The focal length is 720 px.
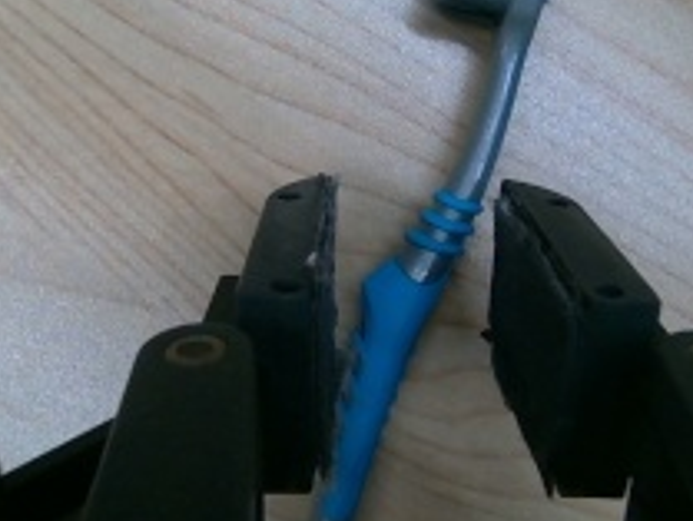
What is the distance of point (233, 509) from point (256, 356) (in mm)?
23

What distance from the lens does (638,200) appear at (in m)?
0.120

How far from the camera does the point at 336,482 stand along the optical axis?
0.100m

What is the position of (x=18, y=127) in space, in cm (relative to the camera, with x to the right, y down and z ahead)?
(-5.0, -2.0, 11.0)

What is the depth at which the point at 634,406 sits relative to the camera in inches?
3.01

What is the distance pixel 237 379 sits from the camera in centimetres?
6.7

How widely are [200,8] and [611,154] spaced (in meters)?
0.071

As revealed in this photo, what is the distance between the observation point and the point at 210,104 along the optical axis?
0.112 m

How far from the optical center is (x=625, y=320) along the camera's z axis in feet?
0.240

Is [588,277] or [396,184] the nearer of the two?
[588,277]

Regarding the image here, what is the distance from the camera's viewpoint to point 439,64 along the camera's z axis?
0.377ft

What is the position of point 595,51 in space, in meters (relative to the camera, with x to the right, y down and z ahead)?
(0.041, -0.035, 0.117)

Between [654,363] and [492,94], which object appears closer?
[654,363]

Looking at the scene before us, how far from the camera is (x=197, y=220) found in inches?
4.46

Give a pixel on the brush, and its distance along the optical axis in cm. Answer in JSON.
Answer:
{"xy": [445, 217], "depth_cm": 10.8}

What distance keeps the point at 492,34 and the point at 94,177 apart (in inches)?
2.65

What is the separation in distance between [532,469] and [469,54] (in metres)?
0.069
